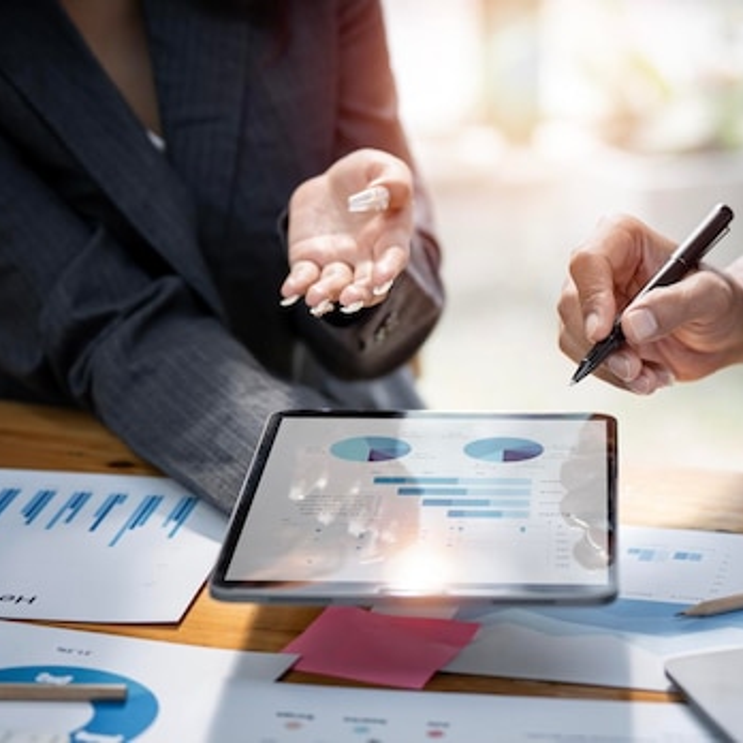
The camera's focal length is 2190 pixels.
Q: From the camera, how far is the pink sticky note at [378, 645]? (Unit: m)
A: 1.16 meters.
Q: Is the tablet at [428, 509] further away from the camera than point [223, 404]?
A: No.
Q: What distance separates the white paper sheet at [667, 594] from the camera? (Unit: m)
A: 1.21 meters.
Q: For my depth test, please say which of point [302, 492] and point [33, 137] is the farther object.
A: Point [33, 137].
